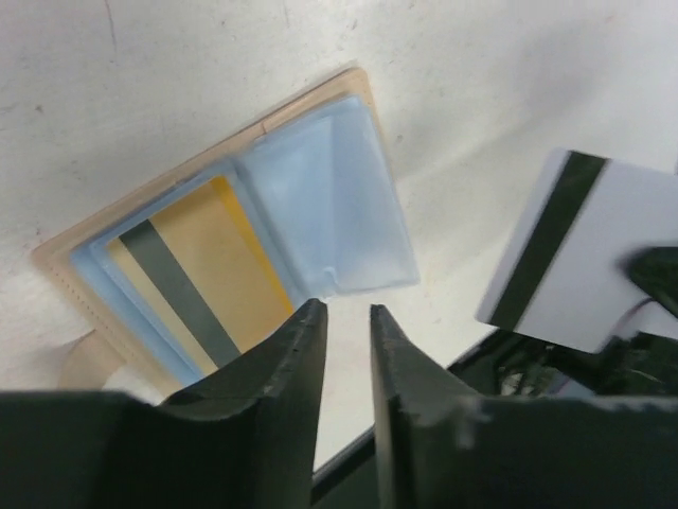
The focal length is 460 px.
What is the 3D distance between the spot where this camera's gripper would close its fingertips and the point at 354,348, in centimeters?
15.4

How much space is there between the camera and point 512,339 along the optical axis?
424 millimetres

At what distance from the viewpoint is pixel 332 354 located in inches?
11.28

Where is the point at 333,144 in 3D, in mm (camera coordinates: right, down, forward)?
(-3, -54, 227)

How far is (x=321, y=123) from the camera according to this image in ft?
0.718

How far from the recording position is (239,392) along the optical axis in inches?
3.02

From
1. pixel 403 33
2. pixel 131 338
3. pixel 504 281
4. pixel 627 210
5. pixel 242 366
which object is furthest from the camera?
pixel 403 33

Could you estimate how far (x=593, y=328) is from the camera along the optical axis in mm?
176

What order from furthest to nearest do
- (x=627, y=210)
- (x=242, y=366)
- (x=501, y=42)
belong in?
(x=501, y=42), (x=627, y=210), (x=242, y=366)

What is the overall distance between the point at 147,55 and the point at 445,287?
0.242m

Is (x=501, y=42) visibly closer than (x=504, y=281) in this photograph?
No

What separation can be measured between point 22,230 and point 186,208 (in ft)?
0.184

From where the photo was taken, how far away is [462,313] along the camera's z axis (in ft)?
1.187

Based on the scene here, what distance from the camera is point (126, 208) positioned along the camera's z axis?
18.1 cm

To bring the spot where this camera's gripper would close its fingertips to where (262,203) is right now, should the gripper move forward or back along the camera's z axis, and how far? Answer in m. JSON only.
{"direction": "forward", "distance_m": 0.062}

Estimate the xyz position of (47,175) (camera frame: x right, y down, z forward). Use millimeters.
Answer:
(-102, -27, 164)

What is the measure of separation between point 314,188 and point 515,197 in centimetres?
19.1

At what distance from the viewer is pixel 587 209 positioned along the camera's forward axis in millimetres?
150

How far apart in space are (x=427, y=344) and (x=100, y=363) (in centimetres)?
22.7

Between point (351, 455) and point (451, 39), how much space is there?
0.941 ft

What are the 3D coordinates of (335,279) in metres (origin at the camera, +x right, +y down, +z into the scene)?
(-0.002, 0.014, 0.260)

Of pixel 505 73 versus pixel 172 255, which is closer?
pixel 172 255

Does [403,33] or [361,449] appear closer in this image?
[403,33]

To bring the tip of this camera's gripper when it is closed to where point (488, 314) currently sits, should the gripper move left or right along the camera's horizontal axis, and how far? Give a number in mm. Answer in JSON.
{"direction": "right", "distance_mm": 60}

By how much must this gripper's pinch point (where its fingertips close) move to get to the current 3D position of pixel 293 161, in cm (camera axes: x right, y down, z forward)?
(-2.3, -6.2, 6.5)

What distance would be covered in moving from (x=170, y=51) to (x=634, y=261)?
184mm

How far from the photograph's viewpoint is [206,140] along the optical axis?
19.3 cm
